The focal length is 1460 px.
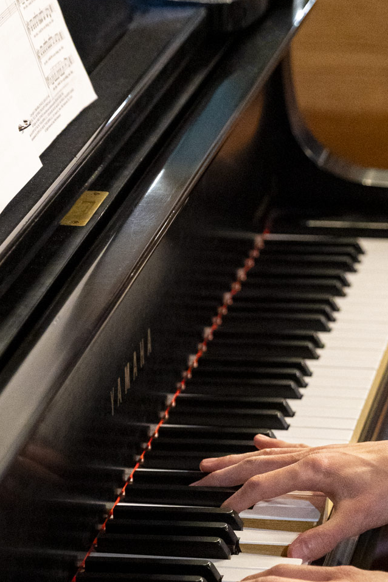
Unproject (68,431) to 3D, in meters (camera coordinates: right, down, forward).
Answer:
(-0.11, 0.12, 1.28)

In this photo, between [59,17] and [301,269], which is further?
[301,269]

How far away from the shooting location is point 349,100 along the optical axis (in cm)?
266

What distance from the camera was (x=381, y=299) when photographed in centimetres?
186

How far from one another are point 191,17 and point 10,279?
0.66m

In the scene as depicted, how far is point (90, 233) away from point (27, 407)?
12.7 inches

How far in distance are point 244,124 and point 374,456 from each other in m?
0.55

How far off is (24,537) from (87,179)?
0.44 metres

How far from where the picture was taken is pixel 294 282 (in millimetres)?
1880

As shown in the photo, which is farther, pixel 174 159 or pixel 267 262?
pixel 267 262

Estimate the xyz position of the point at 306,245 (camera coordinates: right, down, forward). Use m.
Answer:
(0.15, -0.06, 1.99)

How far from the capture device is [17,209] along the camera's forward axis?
137cm

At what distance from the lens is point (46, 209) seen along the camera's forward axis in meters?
1.41

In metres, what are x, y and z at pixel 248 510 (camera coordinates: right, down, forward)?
(0.05, 0.21, 1.42)

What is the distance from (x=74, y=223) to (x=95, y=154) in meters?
0.14

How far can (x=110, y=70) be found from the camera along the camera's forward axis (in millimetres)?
1697

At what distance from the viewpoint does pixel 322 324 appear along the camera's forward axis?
1.78 metres

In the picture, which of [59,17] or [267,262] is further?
[267,262]

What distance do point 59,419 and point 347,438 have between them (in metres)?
0.41

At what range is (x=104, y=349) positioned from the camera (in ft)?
4.45

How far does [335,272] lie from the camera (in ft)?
6.27
